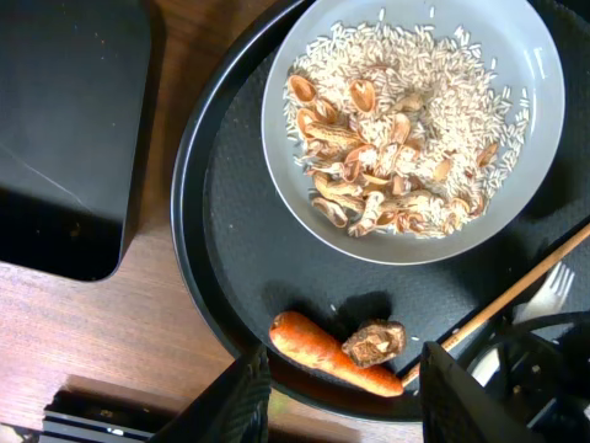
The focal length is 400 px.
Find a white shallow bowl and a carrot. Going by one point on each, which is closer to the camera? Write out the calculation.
White shallow bowl: pixel (503, 23), depth ≈ 23.0 cm
Carrot: pixel (304, 342), depth ≈ 30.6 cm
Depths: 23.0 < 30.6
Closer to the camera: white shallow bowl
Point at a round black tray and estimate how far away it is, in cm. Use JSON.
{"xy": [261, 270], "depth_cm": 30.5}
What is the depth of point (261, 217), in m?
0.287
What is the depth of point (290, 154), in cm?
26.4
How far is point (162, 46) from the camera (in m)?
0.241
